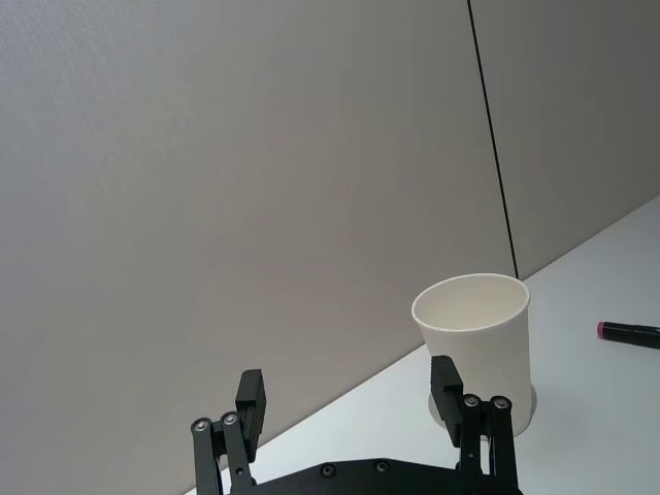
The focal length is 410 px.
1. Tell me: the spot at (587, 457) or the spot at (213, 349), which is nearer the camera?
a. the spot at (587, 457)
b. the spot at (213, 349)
a
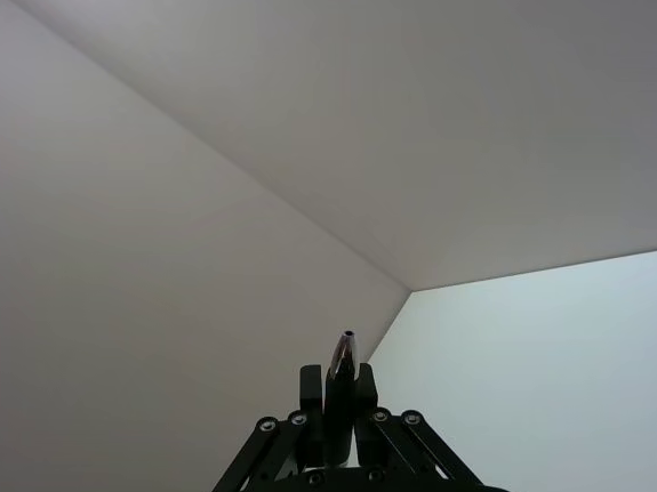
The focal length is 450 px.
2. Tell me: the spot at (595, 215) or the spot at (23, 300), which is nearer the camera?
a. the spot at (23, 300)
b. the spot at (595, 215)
b
